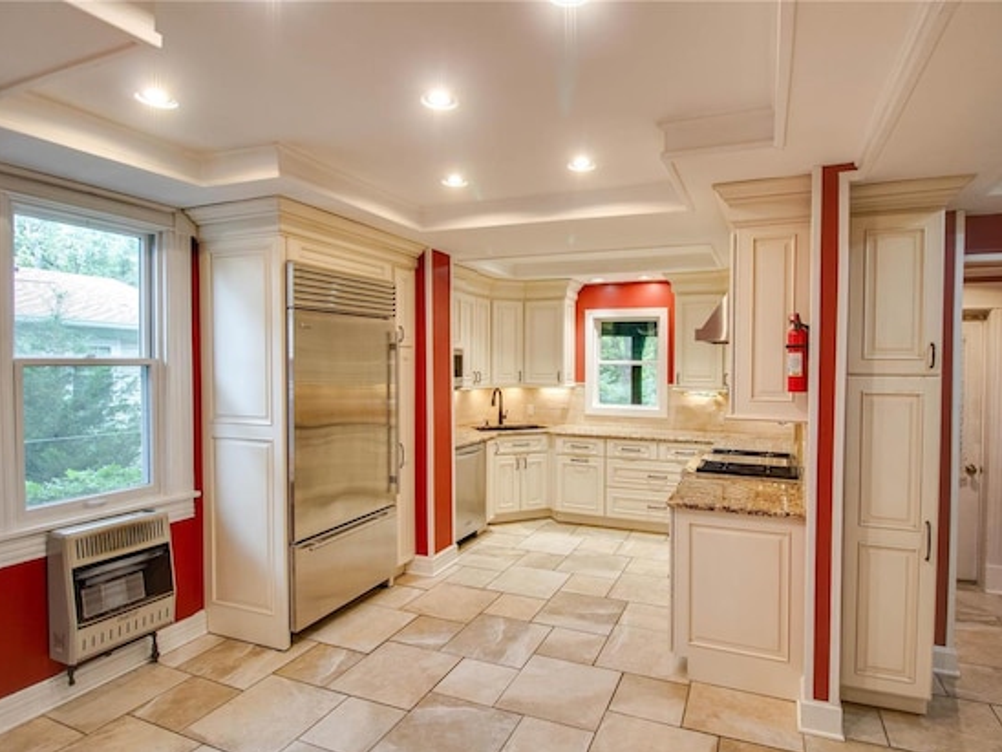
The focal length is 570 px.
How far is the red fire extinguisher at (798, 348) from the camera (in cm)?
259.8
